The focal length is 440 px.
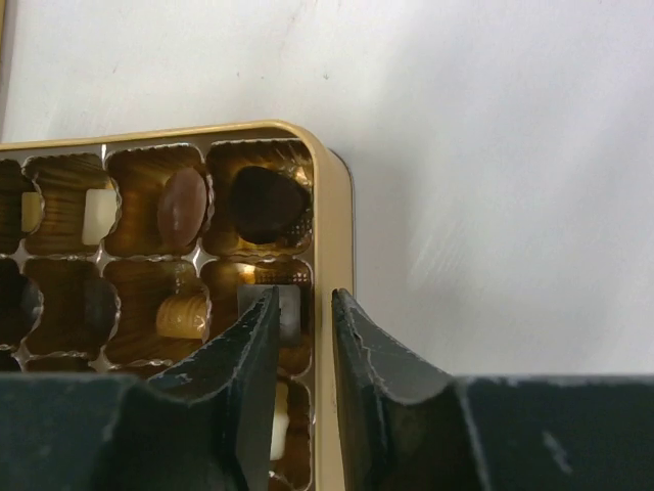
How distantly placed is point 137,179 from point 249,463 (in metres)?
0.14

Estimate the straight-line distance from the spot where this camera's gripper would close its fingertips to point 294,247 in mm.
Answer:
31

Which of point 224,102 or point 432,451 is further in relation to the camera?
point 224,102

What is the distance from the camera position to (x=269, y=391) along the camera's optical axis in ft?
0.41

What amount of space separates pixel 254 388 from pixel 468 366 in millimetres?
129

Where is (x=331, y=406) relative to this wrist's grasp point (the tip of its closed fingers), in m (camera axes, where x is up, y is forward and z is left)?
(-0.040, 0.008, -0.009)

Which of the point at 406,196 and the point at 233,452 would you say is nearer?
the point at 233,452

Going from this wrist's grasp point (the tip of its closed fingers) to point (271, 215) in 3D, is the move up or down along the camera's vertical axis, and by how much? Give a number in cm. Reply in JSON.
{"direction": "up", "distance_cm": 2.9}

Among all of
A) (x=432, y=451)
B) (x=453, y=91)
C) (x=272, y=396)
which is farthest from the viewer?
(x=453, y=91)

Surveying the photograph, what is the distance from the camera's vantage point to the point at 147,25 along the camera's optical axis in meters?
0.23

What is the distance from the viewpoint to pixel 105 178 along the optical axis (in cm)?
19.6

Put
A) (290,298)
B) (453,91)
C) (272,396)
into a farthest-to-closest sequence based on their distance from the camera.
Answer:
1. (453,91)
2. (290,298)
3. (272,396)

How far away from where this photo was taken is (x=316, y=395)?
0.15 m

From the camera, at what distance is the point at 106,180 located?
0.20 meters

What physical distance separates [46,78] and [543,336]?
287mm

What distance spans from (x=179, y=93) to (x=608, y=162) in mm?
197

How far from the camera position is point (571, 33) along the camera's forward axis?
0.18 metres

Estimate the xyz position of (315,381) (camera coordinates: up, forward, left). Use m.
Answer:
(-0.047, 0.151, 0.004)

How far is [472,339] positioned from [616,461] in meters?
0.17

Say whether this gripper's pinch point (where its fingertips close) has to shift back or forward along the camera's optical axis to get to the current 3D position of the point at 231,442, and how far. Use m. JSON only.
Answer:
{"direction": "back", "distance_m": 0.084}

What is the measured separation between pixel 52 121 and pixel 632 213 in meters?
0.29

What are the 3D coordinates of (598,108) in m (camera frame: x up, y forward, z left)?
(0.054, 0.178, -0.107)

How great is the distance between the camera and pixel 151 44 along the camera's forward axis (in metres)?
0.23

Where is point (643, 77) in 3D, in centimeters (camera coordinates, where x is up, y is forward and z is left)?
(6.5, 17.4, -12.2)

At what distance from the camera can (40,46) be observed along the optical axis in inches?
9.57

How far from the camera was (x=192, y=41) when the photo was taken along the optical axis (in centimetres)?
22.0

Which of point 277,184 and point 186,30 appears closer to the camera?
point 277,184
